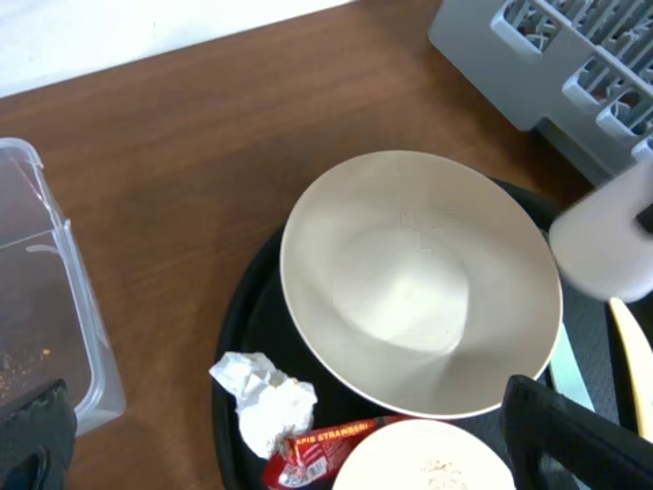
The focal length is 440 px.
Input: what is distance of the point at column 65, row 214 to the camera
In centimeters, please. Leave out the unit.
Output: 35.3
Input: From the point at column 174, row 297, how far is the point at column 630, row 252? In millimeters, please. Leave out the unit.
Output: 314
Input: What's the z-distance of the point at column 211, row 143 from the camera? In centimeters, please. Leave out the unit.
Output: 40.4
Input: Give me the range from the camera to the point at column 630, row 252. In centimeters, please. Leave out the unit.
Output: 29.2
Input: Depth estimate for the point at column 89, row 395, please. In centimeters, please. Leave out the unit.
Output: 20.6
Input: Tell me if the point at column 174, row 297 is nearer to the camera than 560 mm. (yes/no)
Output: yes
